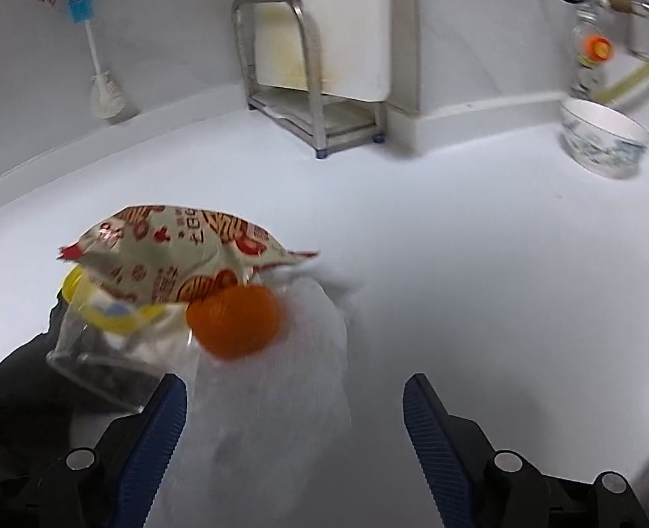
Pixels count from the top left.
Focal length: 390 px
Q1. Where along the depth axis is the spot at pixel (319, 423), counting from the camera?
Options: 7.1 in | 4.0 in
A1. 7.1 in

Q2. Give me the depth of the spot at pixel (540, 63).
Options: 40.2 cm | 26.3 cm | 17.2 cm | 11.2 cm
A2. 40.2 cm

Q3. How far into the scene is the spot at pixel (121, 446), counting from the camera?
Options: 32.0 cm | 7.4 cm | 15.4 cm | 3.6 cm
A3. 7.4 cm

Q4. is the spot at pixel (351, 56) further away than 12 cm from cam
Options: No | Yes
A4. Yes

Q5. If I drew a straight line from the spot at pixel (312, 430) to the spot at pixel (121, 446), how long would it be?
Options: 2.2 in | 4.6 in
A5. 4.6 in

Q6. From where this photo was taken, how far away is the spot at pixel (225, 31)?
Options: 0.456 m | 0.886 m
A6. 0.456 m

